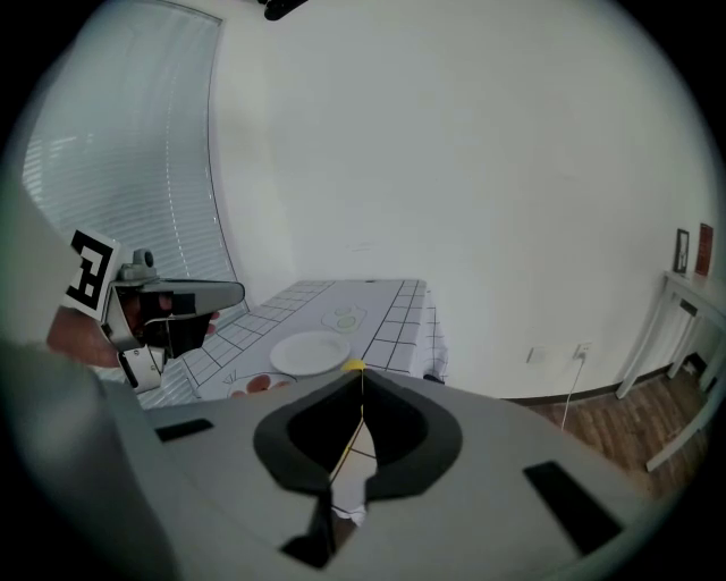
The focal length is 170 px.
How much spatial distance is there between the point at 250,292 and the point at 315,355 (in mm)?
447

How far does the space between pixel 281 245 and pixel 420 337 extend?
673mm

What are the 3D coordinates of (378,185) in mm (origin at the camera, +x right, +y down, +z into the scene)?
(48, -338, 511)

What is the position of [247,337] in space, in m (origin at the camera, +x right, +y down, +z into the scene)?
(-0.315, 0.133, 0.407)

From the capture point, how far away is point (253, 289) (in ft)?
1.949

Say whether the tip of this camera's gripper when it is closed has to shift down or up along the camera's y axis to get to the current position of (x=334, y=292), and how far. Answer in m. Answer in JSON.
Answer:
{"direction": "up", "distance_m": 0.041}

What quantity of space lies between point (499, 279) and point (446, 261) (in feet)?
0.624

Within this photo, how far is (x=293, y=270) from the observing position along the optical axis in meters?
0.775

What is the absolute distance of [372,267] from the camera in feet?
2.083

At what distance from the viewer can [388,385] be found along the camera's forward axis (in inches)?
3.44

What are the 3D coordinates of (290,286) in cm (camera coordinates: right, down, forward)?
(-33.5, -1.0, 75.6)

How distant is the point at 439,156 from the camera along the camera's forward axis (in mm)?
407

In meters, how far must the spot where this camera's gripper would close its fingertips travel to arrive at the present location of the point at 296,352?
0.266

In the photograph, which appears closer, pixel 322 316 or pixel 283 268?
pixel 322 316

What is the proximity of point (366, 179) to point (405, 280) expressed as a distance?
1.217 ft

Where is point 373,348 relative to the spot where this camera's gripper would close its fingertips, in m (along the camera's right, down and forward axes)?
(0.026, 0.060, 0.205)

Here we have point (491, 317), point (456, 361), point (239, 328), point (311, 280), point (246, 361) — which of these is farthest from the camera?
point (311, 280)

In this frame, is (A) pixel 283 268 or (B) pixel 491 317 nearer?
(B) pixel 491 317

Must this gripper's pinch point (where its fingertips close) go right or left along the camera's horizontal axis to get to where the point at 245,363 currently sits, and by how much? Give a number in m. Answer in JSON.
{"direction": "left", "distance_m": 0.247}

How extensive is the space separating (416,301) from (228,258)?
2.096ft

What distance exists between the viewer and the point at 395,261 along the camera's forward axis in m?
0.593

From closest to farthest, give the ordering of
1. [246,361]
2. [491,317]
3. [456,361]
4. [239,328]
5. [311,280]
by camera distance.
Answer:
1. [246,361]
2. [239,328]
3. [491,317]
4. [456,361]
5. [311,280]

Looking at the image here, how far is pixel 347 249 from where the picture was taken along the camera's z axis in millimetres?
645

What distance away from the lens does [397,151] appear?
44.5 centimetres

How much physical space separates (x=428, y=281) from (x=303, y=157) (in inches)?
26.58

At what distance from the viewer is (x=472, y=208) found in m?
0.432

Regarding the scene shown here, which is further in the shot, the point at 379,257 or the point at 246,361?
the point at 379,257
